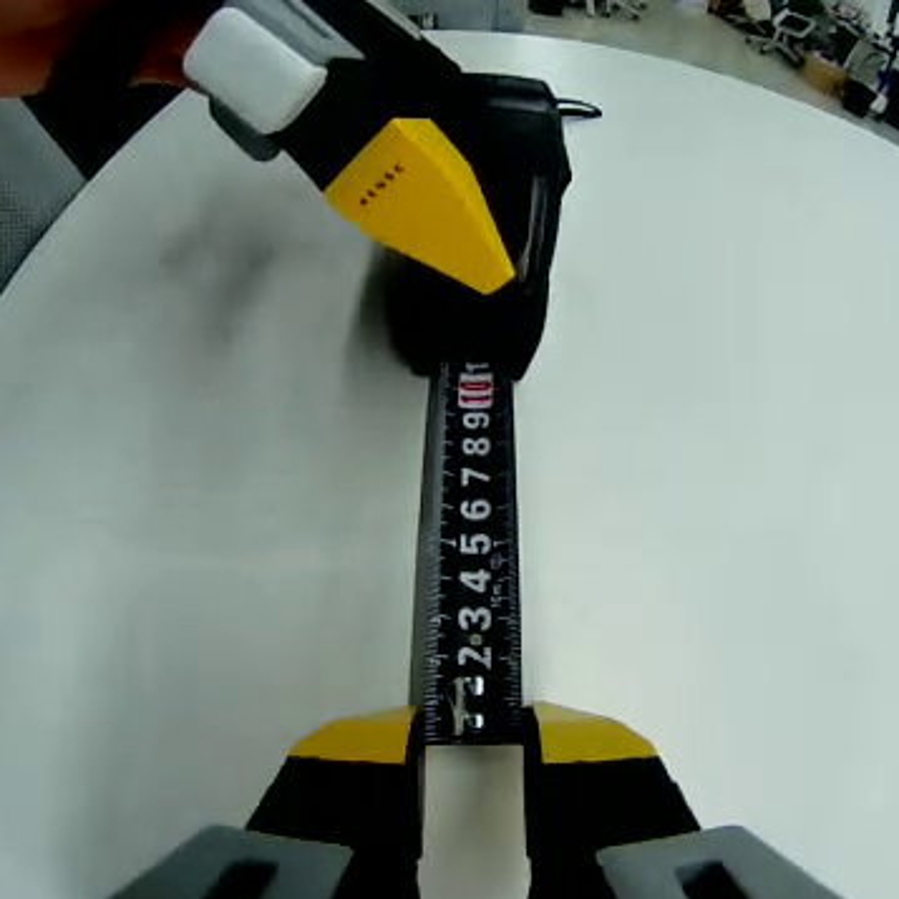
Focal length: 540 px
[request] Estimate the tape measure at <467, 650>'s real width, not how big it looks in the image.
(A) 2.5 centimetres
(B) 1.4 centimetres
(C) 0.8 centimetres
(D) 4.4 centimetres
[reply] (A)
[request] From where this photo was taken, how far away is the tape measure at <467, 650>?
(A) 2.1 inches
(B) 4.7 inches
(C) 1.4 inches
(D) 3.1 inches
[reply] (B)
